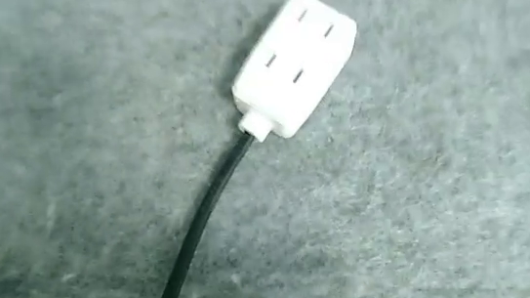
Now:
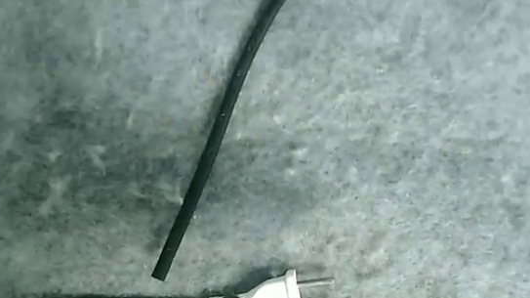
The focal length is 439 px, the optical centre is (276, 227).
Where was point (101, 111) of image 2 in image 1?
[50, 282]
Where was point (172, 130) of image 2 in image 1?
[125, 297]
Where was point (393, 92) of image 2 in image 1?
[355, 244]
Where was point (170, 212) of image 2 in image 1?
out of view
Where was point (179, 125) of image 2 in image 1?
[132, 291]
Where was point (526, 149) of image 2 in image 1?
[503, 296]
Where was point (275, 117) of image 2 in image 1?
[234, 277]
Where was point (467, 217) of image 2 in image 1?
out of view
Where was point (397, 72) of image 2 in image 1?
[357, 224]
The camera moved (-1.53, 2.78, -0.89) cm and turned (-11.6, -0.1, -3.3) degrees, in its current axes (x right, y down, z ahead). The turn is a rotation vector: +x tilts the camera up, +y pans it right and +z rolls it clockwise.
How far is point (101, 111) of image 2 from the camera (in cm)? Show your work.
Match in image 1: (50, 282)
Lens distortion: small
With the camera's turn undone = (50, 282) rotated by (11.6, 0.1, 3.3) degrees = (51, 180)
Parallax in y = 180 - 111 = 69 px
Pixels from centre = 180 - 227 = -47 px
Depth = (focal length * move down - pixels from centre * move ahead) / parallax = (439 * 2.78 - (-47) * (-0.89)) / 69 = (1220.42 - 41.83) / 69 = 1178.59 / 69 = 17.1 cm
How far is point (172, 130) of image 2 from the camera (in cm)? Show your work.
Match in image 1: (125, 297)
Lens distortion: small
With the camera's turn undone = (125, 297) rotated by (11.6, 0.1, 3.3) degrees = (126, 199)
Parallax in y = 199 - 130 = 69 px
Pixels from centre = 199 - 227 = -28 px
Depth = (focal length * move down - pixels from centre * move ahead) / parallax = (439 * 2.78 - (-28) * (-0.89)) / 69 = (1220.42 - 24.92) / 69 = 1195.5 / 69 = 17.3 cm
